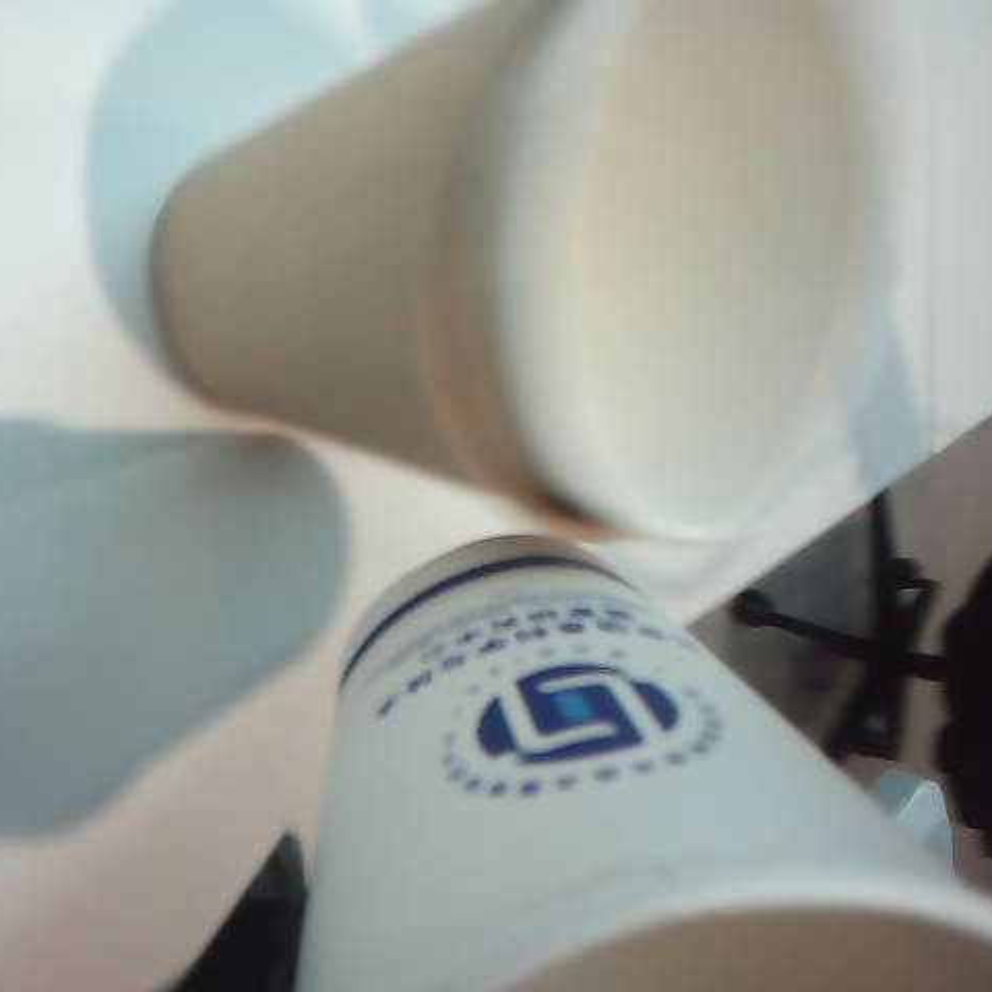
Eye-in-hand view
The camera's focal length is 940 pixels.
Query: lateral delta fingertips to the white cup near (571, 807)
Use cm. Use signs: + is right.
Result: 2.3
